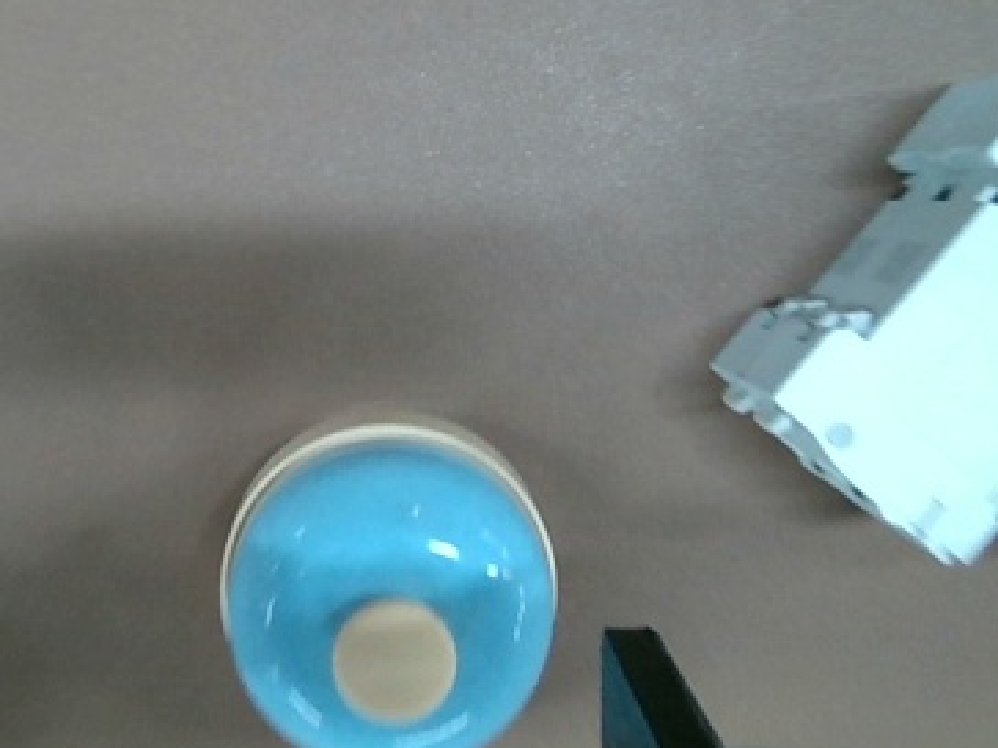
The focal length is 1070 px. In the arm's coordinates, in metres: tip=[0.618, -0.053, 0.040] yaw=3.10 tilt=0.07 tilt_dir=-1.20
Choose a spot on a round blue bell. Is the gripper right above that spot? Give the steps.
Round blue bell: pixel (386, 633)
Spot straight below the gripper: (293, 626)
Offset right in the picture ≈ 0.015 m
Offset up in the picture ≈ 0.001 m
Picture right, in the arm's axes = (cos(yaw), sin(yaw)) = (cos(3.10), sin(3.10)) = (-0.999, 0.042)
Picture up, in the arm's axes = (-sin(yaw), cos(yaw)) = (-0.042, -0.999)
Move = offset right · picture right + offset up · picture up = 0.015 · (-0.999, 0.042) + 0.001 · (-0.042, -0.999) = (-0.015, 0.000) m
Target = tip + move = (0.618, -0.053) + (-0.015, 0.000) = (0.603, -0.053) m
Length of the move = √((-0.015)² + 0.000²) = 0.015 m
Lined up (within 0.02 m)? 0.015 < 0.02, so yes
